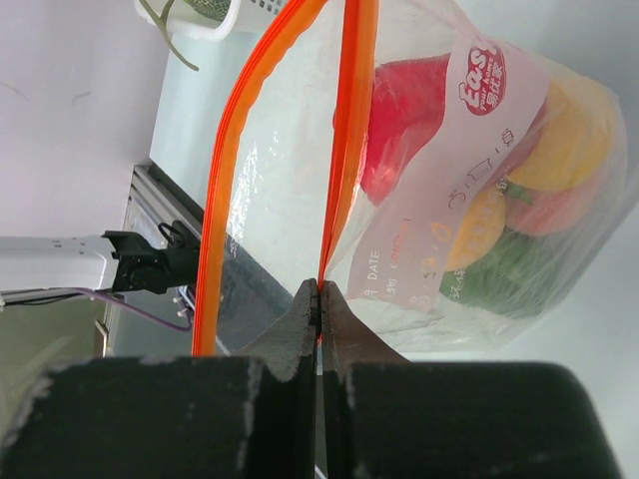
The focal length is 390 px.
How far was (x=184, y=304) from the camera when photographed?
698 mm

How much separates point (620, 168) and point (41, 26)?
2.530ft

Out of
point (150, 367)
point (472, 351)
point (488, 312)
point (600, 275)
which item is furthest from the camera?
point (472, 351)

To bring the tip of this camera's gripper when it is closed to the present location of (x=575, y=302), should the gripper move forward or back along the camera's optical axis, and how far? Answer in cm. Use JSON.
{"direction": "forward", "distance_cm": 14.7}

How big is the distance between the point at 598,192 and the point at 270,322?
16.01 inches

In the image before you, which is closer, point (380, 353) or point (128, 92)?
point (380, 353)

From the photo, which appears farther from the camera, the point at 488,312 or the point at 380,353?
the point at 488,312

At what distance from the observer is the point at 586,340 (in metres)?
0.293

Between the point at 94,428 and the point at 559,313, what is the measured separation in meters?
0.343

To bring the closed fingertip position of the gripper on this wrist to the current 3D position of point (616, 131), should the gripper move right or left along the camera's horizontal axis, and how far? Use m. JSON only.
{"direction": "right", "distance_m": 0.201}

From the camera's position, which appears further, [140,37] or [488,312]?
[140,37]

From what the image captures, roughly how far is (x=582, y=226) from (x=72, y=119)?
0.786m

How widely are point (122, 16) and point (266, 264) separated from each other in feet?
1.657

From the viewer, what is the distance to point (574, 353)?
11.75 inches

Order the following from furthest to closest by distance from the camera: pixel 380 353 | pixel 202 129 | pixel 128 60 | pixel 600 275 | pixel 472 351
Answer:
pixel 128 60
pixel 202 129
pixel 472 351
pixel 600 275
pixel 380 353

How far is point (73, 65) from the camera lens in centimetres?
64.6

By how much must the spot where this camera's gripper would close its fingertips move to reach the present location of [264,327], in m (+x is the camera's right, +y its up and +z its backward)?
(-0.083, -0.103, -0.397)

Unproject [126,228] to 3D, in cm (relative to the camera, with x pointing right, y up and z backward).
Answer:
(-44.1, 3.2, -86.6)

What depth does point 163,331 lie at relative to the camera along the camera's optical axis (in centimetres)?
77.1

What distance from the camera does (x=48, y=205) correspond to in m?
0.743

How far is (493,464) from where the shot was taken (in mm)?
29

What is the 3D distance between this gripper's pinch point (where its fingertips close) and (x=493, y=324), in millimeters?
239

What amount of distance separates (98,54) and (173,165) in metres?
0.218

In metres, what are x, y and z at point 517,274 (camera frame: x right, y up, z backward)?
(0.144, -0.024, -0.290)

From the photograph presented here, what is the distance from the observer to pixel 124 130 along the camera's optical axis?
761 mm

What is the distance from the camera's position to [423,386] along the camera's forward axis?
0.108ft

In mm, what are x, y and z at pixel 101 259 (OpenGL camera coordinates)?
(-291, -23, -506)
